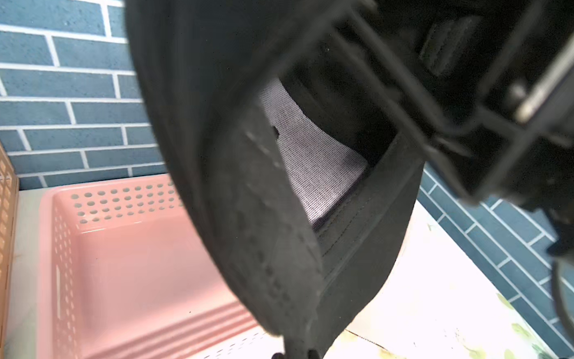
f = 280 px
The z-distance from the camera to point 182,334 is 347 mm.
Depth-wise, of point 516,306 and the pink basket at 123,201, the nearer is the pink basket at 123,201.
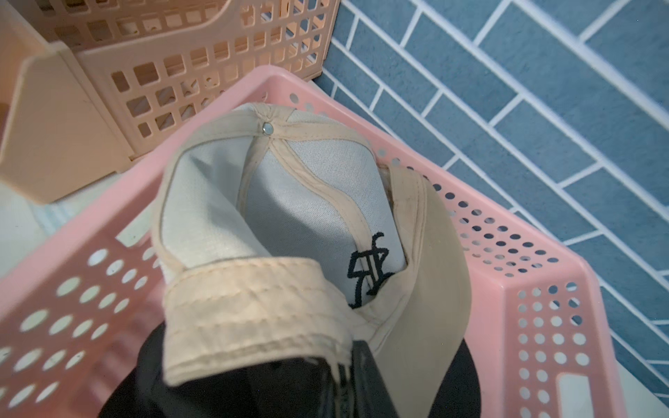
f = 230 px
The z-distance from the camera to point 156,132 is 208 mm.
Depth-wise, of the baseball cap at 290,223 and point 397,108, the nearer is the baseball cap at 290,223.
